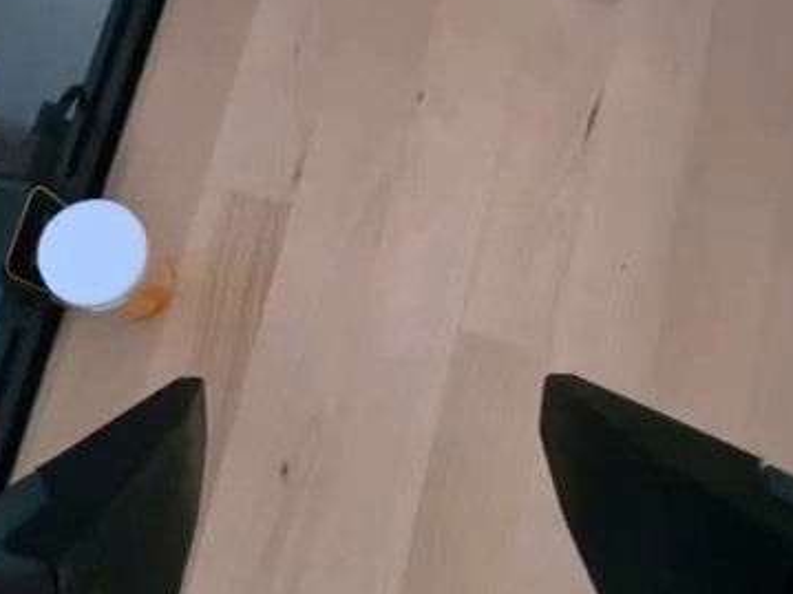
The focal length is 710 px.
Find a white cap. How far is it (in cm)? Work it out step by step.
Location: (93, 250)
Edges: (92, 199), (92, 310)
Span in pixels = 310 − 199 = 111 px
Physical span ≈ 4.6 cm
Depth = focal length × physical span / span in pixels = 710 × 4.6 / 111 = 29.4 cm
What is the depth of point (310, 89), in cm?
37.8
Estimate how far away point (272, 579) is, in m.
0.330
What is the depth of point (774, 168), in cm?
35.5
